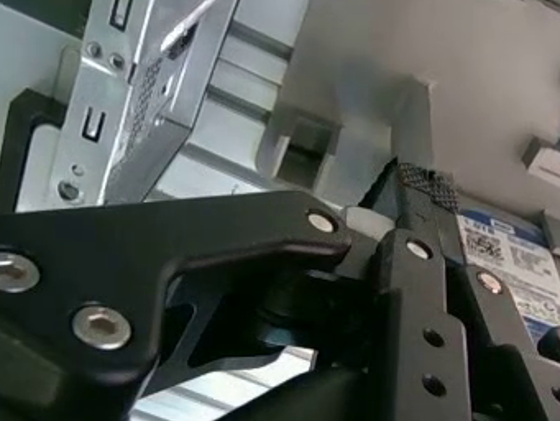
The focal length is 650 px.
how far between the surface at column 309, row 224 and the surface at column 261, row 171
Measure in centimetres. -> I get 27.8 cm.
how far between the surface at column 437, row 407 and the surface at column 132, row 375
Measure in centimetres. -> I get 3.7 cm.
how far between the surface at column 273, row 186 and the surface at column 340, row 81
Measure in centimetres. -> I get 8.2 cm.
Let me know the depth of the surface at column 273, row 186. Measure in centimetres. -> Approximately 40.7 cm.
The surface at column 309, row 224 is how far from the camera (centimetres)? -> Roughly 11.9 cm.
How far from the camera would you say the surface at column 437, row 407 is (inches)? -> About 3.2 in.
